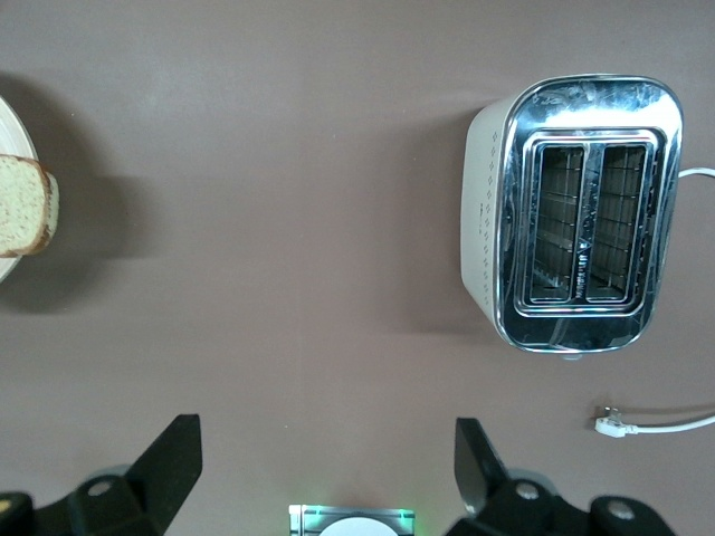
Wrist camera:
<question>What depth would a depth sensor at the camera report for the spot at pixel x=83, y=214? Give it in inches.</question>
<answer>22.4 in.</answer>
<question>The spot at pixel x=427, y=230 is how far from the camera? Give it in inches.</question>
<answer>22.2 in.</answer>
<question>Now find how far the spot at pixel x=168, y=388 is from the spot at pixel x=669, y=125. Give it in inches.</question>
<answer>26.4 in.</answer>
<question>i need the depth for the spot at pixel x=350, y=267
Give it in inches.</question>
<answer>22.8 in.</answer>
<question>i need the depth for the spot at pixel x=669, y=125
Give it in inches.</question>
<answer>14.1 in.</answer>
